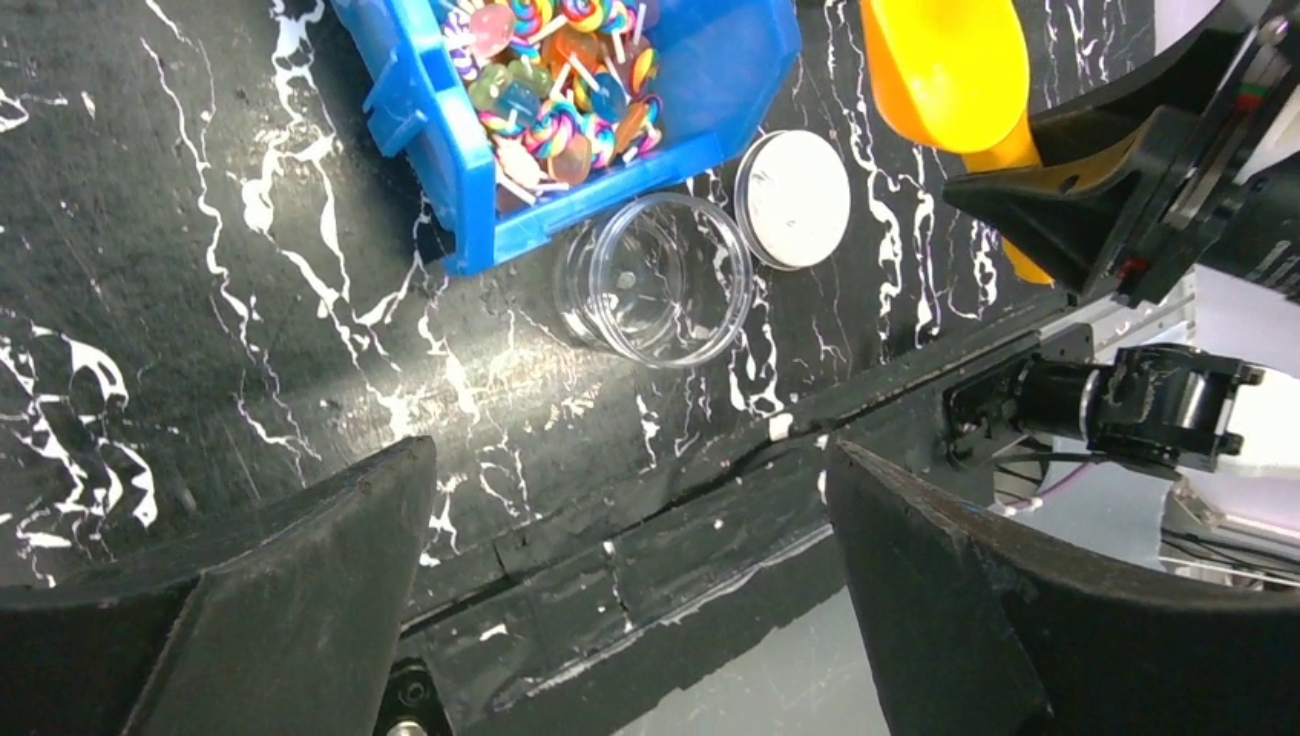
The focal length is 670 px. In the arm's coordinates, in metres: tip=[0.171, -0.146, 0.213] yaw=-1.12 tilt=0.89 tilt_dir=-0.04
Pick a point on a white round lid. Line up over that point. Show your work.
White round lid: at (796, 198)
Spot straight below the gripper: (425, 368)
Gap right in the image ≈ 0.221 m
Gap up in the image ≈ 0.094 m
Image right, in the arm's axes = (cos(yaw), sin(yaw)) = (cos(-1.12), sin(-1.12)) = (0.436, -0.900)
Image up, in the arm's axes = (-sin(yaw), cos(yaw)) = (0.900, 0.436)
Move = gap right × image right + gap up × image up = 0.221 × (0.436, -0.900) + 0.094 × (0.900, 0.436) = (0.181, -0.158) m
Target = tip + move = (0.171, -0.146) + (0.181, -0.158) = (0.352, -0.304) m
Length of the move = √(0.181² + (-0.158)²) = 0.240 m
Lined up before the move (within 0.02 m)? 0.240 ≥ 0.02, so no
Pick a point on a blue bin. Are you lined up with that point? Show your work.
Blue bin: at (724, 42)
Spot straight below the gripper: (425, 368)
Gap right in the image ≈ 0.113 m
Gap up in the image ≈ 0.144 m
Image right, in the arm's axes = (cos(yaw), sin(yaw)) = (cos(-1.12), sin(-1.12)) = (0.436, -0.900)
Image up, in the arm's axes = (-sin(yaw), cos(yaw)) = (0.900, 0.436)
Move = gap right × image right + gap up × image up = 0.113 × (0.436, -0.900) + 0.144 × (0.900, 0.436) = (0.179, -0.039) m
Target = tip + move = (0.171, -0.146) + (0.179, -0.039) = (0.350, -0.185) m
Length of the move = √(0.179² + (-0.039)²) = 0.183 m
Lined up (within 0.02 m)? 0.183 ≥ 0.02, so no
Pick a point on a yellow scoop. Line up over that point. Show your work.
Yellow scoop: at (945, 45)
Spot straight below the gripper: (425, 368)
Gap right in the image ≈ 0.181 m
Gap up in the image ≈ 0.137 m
Image right, in the arm's axes = (cos(yaw), sin(yaw)) = (cos(-1.12), sin(-1.12)) = (0.436, -0.900)
Image up, in the arm's axes = (-sin(yaw), cos(yaw)) = (0.900, 0.436)
Move = gap right × image right + gap up × image up = 0.181 × (0.436, -0.900) + 0.137 × (0.900, 0.436) = (0.202, -0.103) m
Target = tip + move = (0.171, -0.146) + (0.202, -0.103) = (0.373, -0.249) m
Length of the move = √(0.202² + (-0.103)²) = 0.227 m
Lined up before the move (within 0.02 m)? 0.227 ≥ 0.02, so no
